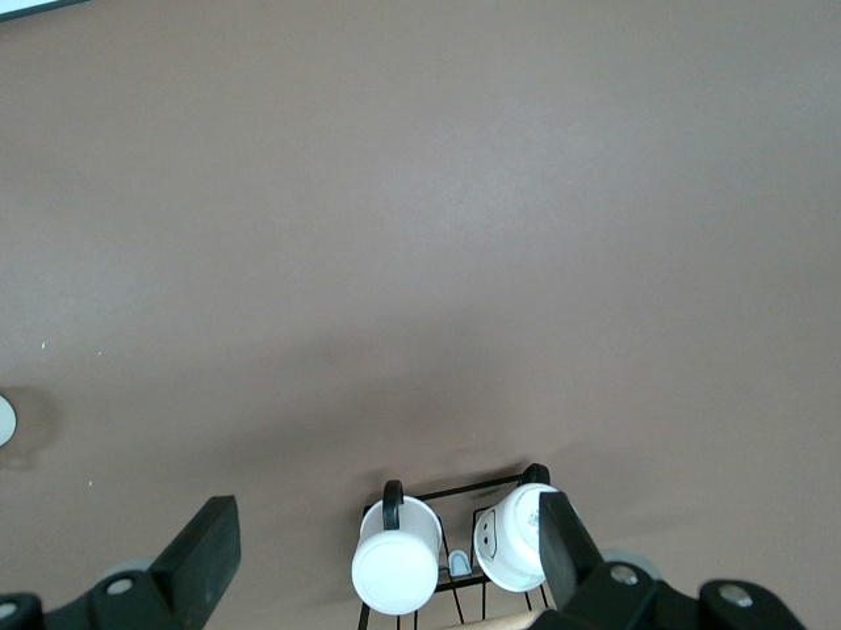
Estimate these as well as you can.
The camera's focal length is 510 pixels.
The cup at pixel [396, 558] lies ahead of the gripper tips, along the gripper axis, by 29.3 cm.
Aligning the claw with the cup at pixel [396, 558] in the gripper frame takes 1.3 cm left and 20.4 cm down.
